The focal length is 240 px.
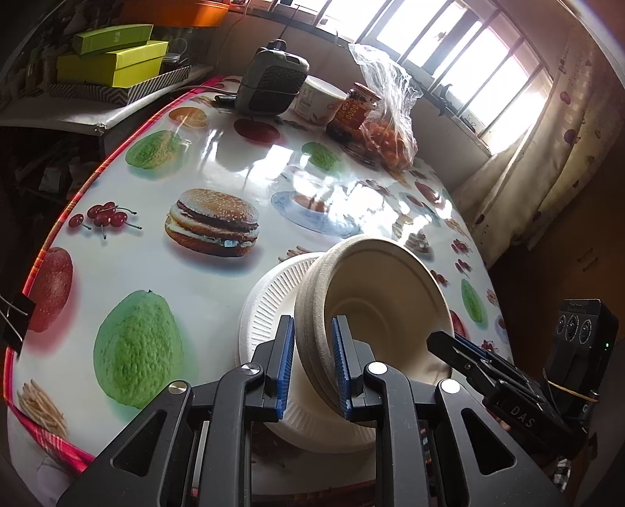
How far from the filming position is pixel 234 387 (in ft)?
0.226

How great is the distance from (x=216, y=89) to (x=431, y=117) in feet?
2.167

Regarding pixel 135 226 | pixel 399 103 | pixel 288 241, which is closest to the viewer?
pixel 135 226

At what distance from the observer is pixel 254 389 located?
0.074m

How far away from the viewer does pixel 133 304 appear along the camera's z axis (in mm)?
146

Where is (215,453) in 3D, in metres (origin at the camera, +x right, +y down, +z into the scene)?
(-0.024, 0.048, 0.042)

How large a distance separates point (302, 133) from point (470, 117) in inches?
28.20

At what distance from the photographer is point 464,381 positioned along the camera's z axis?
0.835 feet

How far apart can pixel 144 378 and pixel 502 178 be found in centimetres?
92.2

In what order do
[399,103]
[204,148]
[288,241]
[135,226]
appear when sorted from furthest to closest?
[399,103] > [204,148] > [288,241] > [135,226]

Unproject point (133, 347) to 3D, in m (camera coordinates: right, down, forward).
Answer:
(-0.129, 0.063, 0.131)

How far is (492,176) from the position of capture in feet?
2.152

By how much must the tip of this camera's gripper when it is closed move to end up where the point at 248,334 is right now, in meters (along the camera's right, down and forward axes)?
(-0.042, 0.015, 0.025)

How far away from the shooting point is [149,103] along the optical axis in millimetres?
317

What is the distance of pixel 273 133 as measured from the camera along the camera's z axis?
36.9cm

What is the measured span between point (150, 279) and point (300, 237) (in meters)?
0.159

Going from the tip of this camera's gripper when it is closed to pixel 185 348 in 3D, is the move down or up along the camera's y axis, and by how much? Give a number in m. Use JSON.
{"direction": "down", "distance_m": 0.030}

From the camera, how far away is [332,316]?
0.587 feet

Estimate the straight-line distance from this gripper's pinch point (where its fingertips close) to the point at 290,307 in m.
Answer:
0.063

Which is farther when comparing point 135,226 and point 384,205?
point 384,205

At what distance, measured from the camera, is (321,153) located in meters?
0.397

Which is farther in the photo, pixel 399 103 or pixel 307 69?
pixel 399 103

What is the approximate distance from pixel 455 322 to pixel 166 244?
0.388 m

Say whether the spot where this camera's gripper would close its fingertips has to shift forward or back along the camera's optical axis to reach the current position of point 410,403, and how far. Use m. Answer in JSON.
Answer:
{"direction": "back", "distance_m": 0.070}

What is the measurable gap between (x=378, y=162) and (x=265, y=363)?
530mm

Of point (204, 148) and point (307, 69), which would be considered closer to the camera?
point (204, 148)

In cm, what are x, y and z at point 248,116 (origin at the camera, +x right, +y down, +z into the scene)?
(-11.4, -26.5, 36.9)
